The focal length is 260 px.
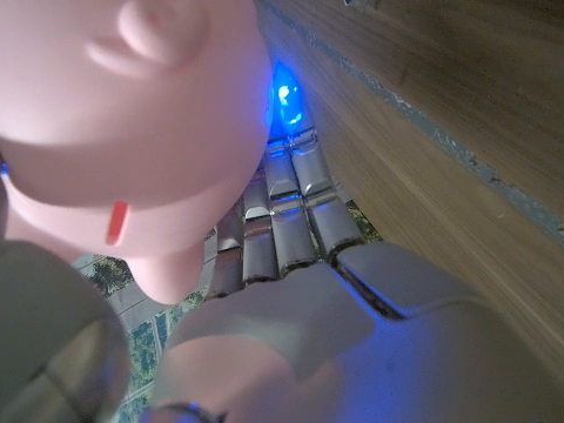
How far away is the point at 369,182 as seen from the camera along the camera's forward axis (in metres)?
0.500

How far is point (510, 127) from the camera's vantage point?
24.8 centimetres

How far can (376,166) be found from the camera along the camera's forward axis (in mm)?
453

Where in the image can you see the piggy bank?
(116, 131)

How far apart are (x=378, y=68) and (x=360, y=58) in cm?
3.8

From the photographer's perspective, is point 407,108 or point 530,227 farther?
point 407,108

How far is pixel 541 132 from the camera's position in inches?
9.07

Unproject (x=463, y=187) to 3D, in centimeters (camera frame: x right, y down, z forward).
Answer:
(19.4, -2.4, 31.8)

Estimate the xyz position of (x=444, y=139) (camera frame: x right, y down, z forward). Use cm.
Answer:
(17.0, -7.1, 31.1)

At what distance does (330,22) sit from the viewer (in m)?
0.400

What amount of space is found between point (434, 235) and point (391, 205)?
8.3 centimetres

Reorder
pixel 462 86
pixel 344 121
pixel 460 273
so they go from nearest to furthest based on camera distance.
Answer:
pixel 462 86 → pixel 460 273 → pixel 344 121

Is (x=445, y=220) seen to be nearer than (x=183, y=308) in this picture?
Yes

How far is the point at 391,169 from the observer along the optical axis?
0.422 meters

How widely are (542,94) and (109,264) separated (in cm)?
75.3

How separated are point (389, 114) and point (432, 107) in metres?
0.071

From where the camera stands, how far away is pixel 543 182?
0.804 ft

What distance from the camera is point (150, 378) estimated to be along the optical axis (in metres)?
0.454
